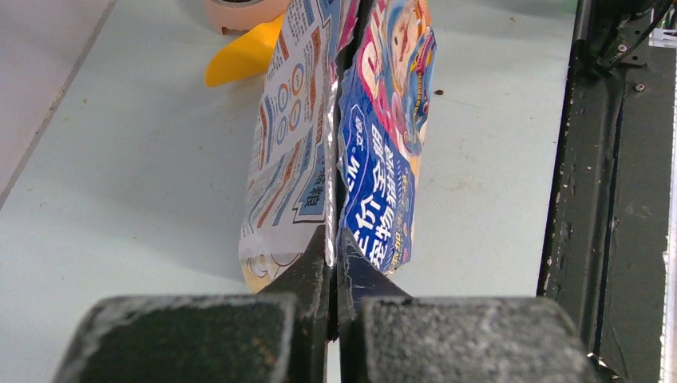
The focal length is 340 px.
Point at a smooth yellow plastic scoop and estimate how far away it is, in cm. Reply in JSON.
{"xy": [240, 61], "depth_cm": 45.4}
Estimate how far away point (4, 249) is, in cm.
46.0
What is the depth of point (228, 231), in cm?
43.7
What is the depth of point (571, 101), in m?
0.442
